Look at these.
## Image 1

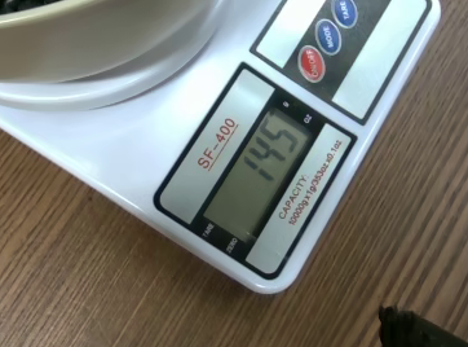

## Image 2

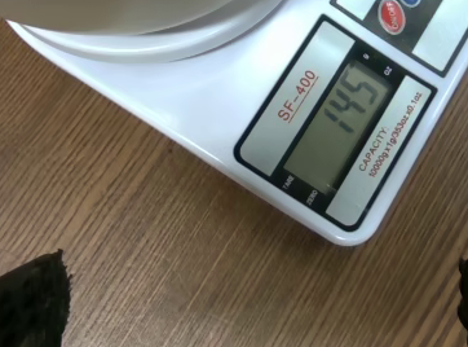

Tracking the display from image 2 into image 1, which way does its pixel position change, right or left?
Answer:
left
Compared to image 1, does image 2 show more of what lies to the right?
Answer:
no
